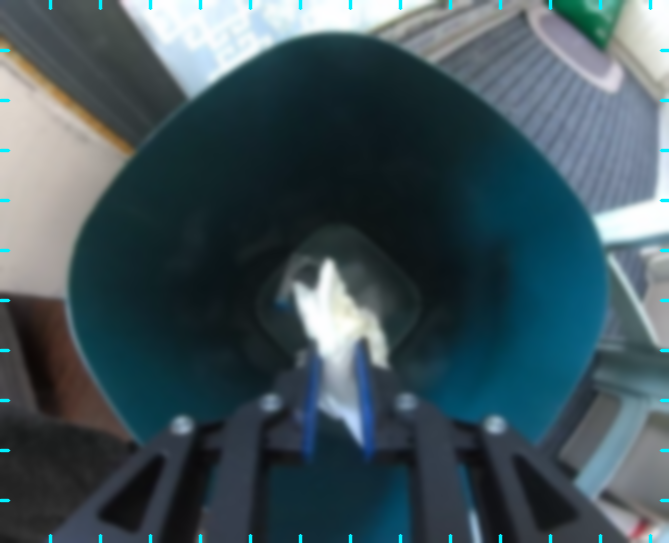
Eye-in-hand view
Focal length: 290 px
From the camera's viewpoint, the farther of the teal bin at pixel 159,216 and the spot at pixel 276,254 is the spot at pixel 276,254.
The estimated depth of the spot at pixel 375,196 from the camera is 27 cm.
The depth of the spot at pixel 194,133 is 13 cm.
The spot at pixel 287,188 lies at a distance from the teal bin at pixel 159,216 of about 13 cm.
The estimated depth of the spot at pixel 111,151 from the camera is 14 cm.
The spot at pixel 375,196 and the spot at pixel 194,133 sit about 18 cm from each other.
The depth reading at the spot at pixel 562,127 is 40 cm.
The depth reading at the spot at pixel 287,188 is 25 cm.
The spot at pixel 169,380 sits 15 cm from the camera.
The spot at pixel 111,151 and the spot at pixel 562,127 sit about 70 cm from each other.
